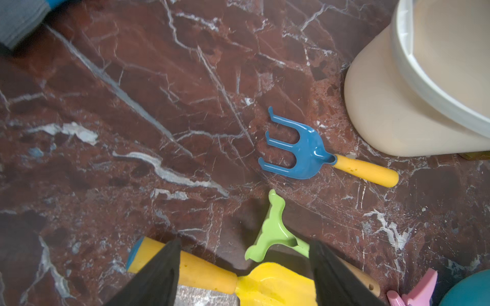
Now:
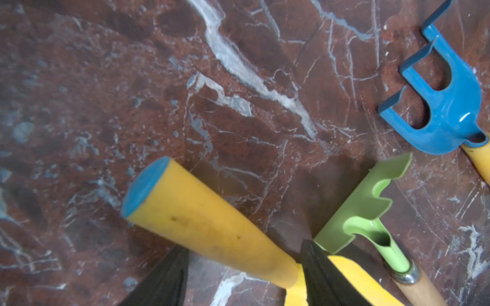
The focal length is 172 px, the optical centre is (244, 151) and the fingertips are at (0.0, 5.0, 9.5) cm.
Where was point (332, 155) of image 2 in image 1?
[243, 201]
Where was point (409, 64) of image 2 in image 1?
[269, 138]
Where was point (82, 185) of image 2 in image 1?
[105, 265]
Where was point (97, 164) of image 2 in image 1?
[111, 252]
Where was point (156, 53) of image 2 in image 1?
[133, 188]
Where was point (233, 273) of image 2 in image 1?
[201, 295]
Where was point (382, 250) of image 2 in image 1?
[296, 249]
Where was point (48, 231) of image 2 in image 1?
[90, 298]
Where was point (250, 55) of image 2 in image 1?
[179, 170]
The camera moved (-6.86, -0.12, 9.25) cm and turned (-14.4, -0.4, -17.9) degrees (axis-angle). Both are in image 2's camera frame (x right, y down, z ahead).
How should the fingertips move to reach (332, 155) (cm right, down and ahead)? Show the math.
In image 1: (243, 201)
Lens distortion: small
Without the rotation = (243, 201) rotated by (14.4, 0.4, 17.9) degrees = (236, 155)
Shift in x = 236 - 332 = -96 px
Pixels from centre = 236 - 244 = -8 px
Depth = (focal length * move right - pixels from centre * move ahead) / shift = (172 * (-6.86) - (-8) * 9.25) / (-96) = (-1179.92 - (-74)) / (-96) = -1105.92 / (-96) = 11.5 cm
Right of the camera = (x - centre x) * depth / focal length = (332 - 244) * 11.5 / 172 = 5.9 cm
Down from the camera = (y - centre y) * depth / focal length = (155 - 151) * 11.5 / 172 = 0.3 cm
From the fingertips = (right, down, depth) - fingertips = (5.9, 0.3, 11.5) - (0.0, 5.0, 9.5) = (5.9, -4.7, 2.0) cm
Between the fingers? no
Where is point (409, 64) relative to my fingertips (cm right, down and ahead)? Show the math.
In image 1: (269, 138)
Lens distortion: small
Without the rotation = (269, 138) rotated by (14.4, 0.4, 17.9) degrees = (281, 103)
Shift in x = 281 - 409 = -128 px
Pixels from centre = 281 - 244 = 37 px
Depth = (focal length * move right - pixels from centre * move ahead) / shift = (172 * (-6.86) - 37 * 9.25) / (-128) = (-1179.92 - 342.25) / (-128) = -1522.17 / (-128) = 11.9 cm
Right of the camera: about 11.5 cm
Down from the camera: about -5.7 cm
From the fingertips = (right, down, depth) - fingertips = (11.5, -5.7, 11.9) - (0.0, 5.0, 9.5) = (11.5, -10.7, 2.4) cm
Between the fingers? no
